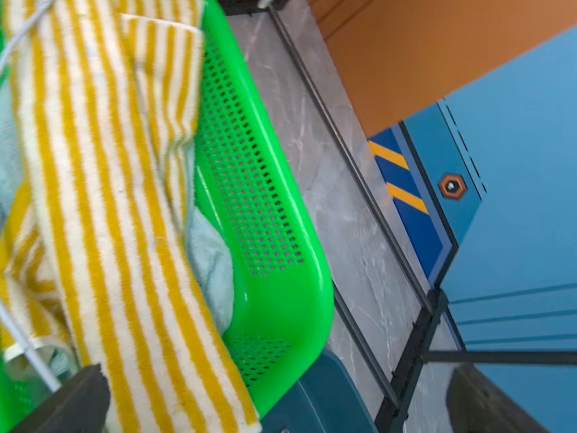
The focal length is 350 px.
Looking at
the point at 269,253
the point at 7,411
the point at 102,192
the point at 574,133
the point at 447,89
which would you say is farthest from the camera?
the point at 447,89

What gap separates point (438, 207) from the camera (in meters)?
0.640

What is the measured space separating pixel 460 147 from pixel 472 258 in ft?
0.607

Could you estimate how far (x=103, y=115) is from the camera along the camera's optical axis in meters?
0.247

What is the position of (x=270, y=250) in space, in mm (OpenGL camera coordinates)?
(-20, -32, -368)

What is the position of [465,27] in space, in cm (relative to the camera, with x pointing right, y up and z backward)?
(27.3, 27.3, -52.8)

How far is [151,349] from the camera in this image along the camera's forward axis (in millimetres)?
219

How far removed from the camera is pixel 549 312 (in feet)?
1.922

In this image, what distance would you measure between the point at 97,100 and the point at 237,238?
190 millimetres

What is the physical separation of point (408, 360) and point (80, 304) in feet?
1.583

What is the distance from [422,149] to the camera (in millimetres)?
626

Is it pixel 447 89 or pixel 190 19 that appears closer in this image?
pixel 190 19

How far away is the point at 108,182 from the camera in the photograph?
0.236 m

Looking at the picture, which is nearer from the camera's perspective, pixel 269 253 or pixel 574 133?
pixel 269 253

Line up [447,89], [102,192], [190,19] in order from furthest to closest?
[447,89], [190,19], [102,192]

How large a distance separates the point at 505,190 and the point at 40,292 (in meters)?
0.615

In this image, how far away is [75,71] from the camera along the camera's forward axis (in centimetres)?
24.6

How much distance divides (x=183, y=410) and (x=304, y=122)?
43.4cm

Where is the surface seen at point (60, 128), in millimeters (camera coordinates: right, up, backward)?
(-154, 56, -228)

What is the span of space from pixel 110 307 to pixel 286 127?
0.374 meters

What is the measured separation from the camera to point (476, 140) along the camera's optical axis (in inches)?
22.44

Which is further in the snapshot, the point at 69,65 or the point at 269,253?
the point at 269,253

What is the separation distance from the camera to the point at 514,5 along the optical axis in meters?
0.484
